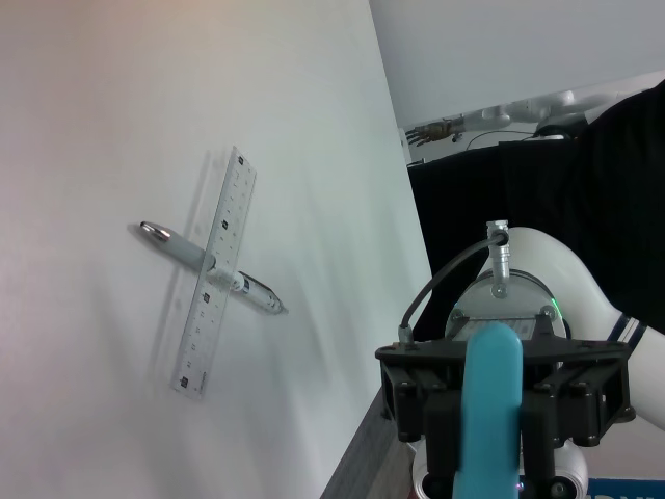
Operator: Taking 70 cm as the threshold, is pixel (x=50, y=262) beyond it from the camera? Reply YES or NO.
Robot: NO
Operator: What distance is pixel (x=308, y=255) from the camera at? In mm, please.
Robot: I'd say 497 mm.
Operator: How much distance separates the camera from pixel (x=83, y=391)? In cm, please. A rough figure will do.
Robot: About 29 cm.
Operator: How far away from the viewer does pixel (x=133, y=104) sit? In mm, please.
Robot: About 341 mm from the camera.
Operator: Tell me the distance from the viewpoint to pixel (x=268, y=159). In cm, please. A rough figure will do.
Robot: That's 46 cm.
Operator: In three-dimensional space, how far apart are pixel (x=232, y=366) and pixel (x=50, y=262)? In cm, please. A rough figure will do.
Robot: About 14 cm.
